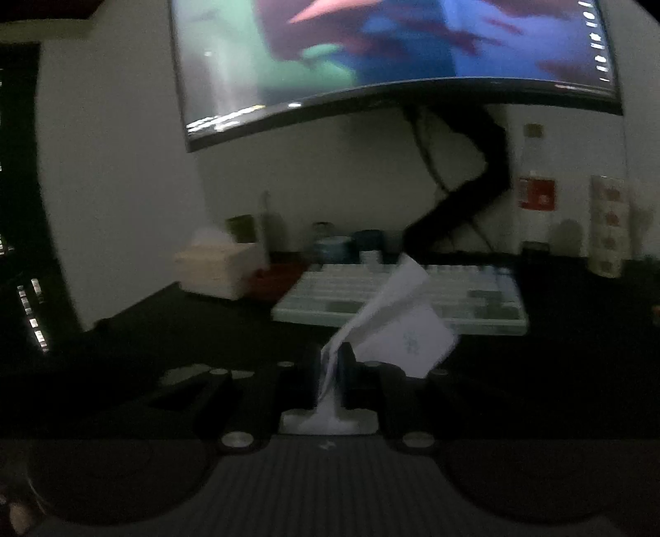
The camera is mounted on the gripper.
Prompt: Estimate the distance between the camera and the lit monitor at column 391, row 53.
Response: 26.9 cm, roughly.

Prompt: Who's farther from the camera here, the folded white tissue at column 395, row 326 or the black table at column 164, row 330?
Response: It would be the black table.

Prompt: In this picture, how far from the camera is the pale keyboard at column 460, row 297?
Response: Around 33.7 cm.

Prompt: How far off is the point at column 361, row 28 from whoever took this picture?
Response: The camera is 26.6 cm from the point at column 361, row 28.

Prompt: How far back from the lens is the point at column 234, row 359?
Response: Estimated at 31.9 cm.

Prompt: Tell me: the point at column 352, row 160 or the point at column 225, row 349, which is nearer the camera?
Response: Pretty sure it's the point at column 225, row 349.

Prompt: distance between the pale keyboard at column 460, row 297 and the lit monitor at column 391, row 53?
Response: Best guess: 28.9 cm.

